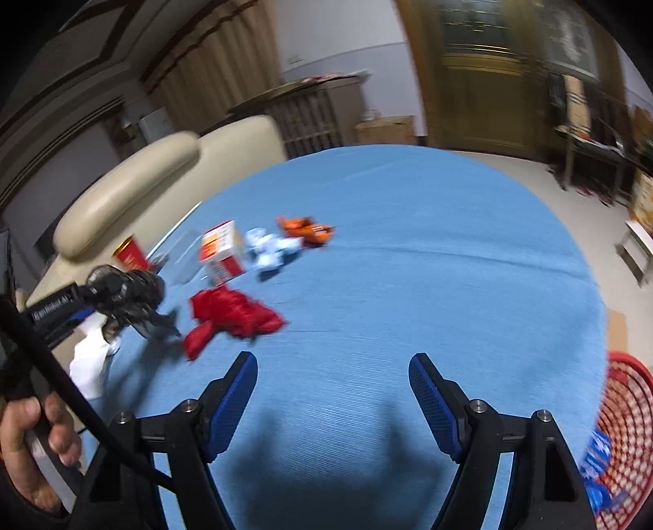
Question: Point to an orange wrapper.
Answer: column 306, row 230

Question: Do you see a desk anywhere?
Answer: Yes

Question: Please report the distance between the lens and the spot at column 333, row 289. Use millimetres.
Answer: 252mm

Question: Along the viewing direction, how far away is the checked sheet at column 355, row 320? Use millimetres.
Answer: No checked sheet in this image

Question: Give me the range from the camera to the red-and-white carton. Use millimetres.
Answer: 286mm

